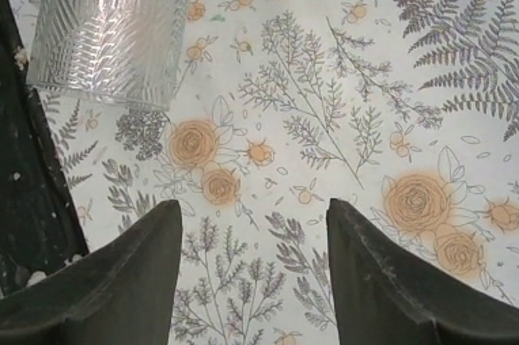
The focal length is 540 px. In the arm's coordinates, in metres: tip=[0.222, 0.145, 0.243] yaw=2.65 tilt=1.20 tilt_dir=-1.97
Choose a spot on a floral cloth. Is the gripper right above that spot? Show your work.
Floral cloth: pixel (489, 94)
Where the gripper would land: (333, 276)
Gap right in the image ≈ 0.113 m
Gap up in the image ≈ 0.122 m
Image right, in the arm's axes = (cos(yaw), sin(yaw)) = (cos(2.65), sin(2.65)) = (-0.882, 0.472)
Image up, in the arm's axes = (-sin(yaw), cos(yaw)) = (-0.472, -0.882)
Move = gap right × image right + gap up × image up = 0.113 × (-0.882, 0.472) + 0.122 × (-0.472, -0.882) = (-0.157, -0.054) m
New position = tip + move = (0.222, 0.145) + (-0.157, -0.054) = (0.065, 0.091) m
Distance to move = √((-0.157)² + (-0.054)²) = 0.166 m
Lined up (within 0.02 m)? 0.166 ≥ 0.02, so no
